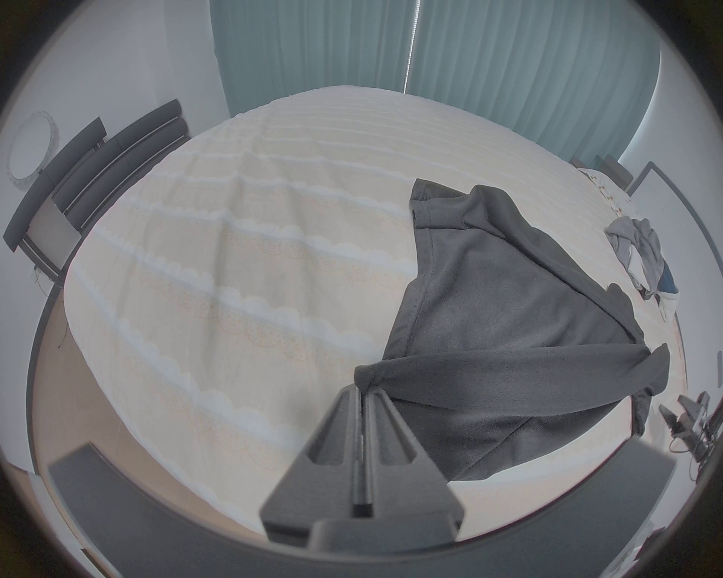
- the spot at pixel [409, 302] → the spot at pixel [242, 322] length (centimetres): 12.8
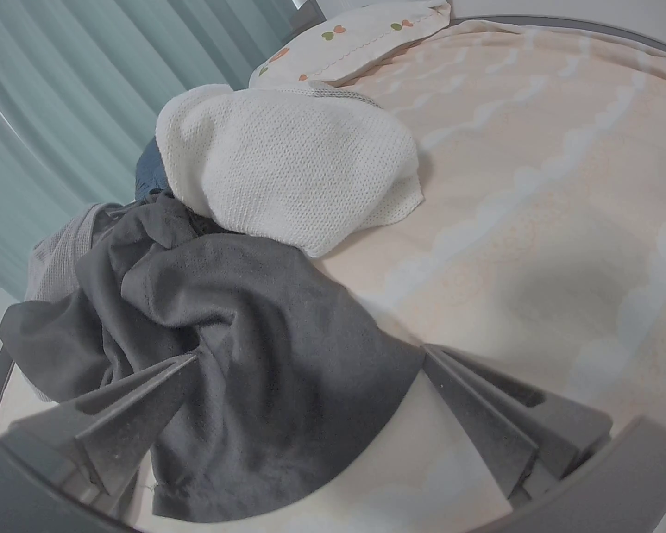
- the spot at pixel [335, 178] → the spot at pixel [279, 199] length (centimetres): 3.1
